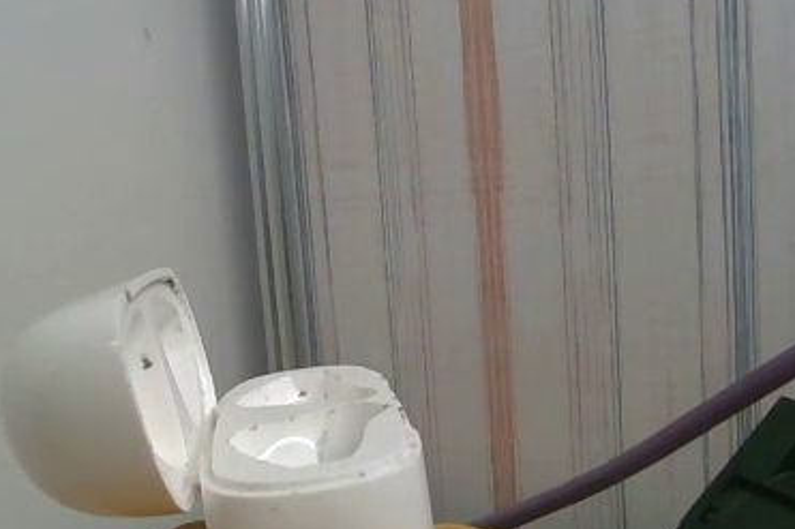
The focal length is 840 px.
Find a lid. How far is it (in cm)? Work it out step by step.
Pixel: (108, 386)
Endpoints: (76, 303), (147, 515)
Span in the image = sqrt((147 - 76)**2 + (515 - 303)**2) = 224 px
True span ~ 2.2 cm
Distance from the camera = focal length * true span / span in the image = 840 * 2.2 / 224 = 8.3 cm
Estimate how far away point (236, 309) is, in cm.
100.0
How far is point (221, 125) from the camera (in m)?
0.976
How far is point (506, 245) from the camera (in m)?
0.819
